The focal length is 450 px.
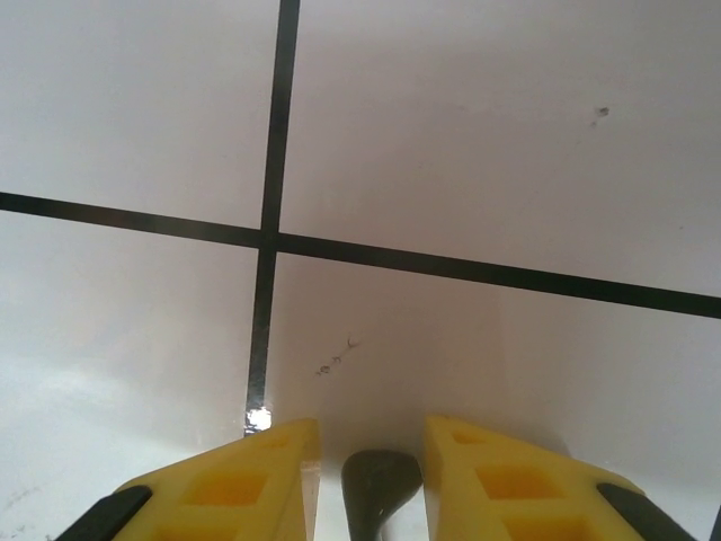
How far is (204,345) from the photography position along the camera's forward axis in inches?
3.87

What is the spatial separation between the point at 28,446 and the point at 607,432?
0.444ft

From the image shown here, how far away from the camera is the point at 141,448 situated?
0.106m

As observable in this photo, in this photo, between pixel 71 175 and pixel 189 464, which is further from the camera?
pixel 71 175

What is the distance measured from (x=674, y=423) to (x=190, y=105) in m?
0.115

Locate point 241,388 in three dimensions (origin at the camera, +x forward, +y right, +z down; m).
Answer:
(0.099, -0.026, 0.025)

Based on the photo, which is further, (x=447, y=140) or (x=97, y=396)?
(x=97, y=396)

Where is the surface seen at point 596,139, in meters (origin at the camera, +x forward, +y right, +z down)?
(0.080, 0.043, -0.025)

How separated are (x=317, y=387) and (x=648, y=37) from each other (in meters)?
0.090

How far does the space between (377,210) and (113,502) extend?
0.209 feet

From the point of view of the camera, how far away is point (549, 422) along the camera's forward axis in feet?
0.297

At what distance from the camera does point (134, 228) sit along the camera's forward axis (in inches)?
3.76

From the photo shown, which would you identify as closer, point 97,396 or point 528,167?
point 528,167

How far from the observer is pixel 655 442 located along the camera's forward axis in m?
0.088

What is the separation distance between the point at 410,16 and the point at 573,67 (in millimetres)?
31

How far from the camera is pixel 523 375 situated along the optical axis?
0.089 metres

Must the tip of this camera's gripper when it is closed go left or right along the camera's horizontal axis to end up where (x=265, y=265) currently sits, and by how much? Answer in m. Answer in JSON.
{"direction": "left", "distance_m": 0.022}

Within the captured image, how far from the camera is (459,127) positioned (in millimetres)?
83

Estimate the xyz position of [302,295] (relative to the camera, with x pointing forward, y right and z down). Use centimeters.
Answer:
(9.3, -1.2, 0.4)

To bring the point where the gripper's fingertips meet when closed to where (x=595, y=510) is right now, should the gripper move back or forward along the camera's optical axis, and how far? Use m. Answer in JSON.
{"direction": "back", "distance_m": 0.036}

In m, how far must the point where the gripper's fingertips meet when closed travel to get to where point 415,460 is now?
0.011

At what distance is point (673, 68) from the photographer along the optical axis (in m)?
0.076

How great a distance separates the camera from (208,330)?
97 mm

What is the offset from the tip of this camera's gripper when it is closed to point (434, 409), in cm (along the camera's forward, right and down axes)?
(0.0, 1.4, -0.6)
